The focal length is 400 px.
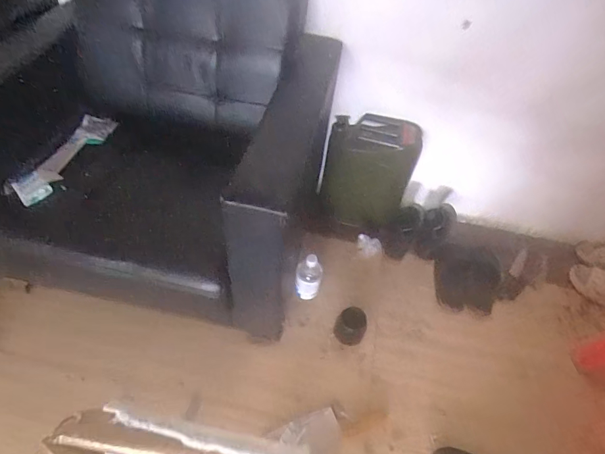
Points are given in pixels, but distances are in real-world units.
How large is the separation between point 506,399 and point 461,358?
14.4cm

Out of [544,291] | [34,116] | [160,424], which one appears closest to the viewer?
[160,424]

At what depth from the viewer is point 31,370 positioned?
971 mm

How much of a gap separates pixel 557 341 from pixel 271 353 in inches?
32.96

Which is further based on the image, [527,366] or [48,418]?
[527,366]

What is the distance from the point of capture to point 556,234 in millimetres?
1307

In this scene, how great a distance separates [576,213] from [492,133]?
1.261 ft

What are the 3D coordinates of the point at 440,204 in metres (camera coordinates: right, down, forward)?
(0.454, -0.075, 1.303)

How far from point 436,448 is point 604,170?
97.3cm

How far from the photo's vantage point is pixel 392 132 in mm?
1178

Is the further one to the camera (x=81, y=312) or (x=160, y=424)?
(x=81, y=312)

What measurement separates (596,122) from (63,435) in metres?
1.451

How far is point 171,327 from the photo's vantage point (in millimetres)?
1045

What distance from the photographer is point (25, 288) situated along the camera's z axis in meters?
1.073

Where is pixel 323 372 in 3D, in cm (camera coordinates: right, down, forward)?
(5.3, 36.8, 100.2)

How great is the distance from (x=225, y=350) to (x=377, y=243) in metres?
0.549

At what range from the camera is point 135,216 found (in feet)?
3.040

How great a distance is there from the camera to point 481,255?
1277 millimetres

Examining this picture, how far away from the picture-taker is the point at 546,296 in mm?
1228

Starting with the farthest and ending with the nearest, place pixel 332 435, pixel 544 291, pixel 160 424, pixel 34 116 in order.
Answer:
pixel 544 291 > pixel 34 116 > pixel 332 435 > pixel 160 424

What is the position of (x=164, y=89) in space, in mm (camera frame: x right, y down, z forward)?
(-364, -362, 1038)

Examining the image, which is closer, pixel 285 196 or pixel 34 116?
pixel 34 116

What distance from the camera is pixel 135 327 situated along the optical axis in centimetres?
104.4
